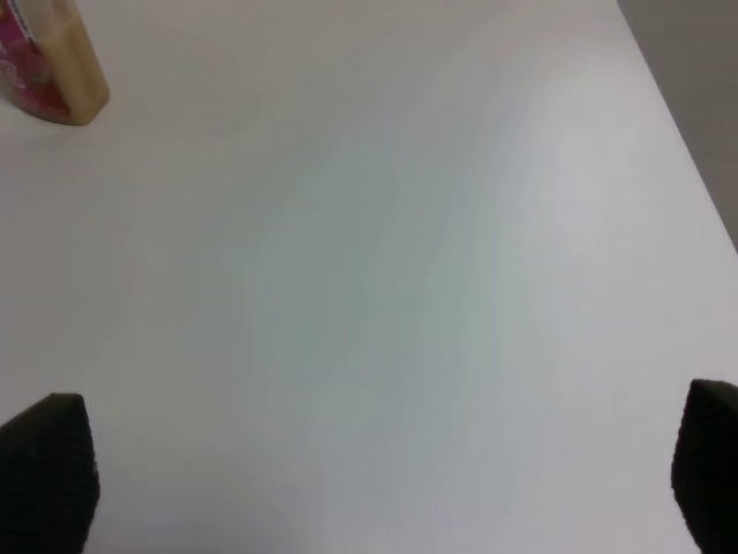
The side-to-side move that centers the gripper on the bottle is 16.8 centimeters to the left.
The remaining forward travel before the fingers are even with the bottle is 30.5 centimeters.
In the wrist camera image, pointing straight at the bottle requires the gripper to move up.
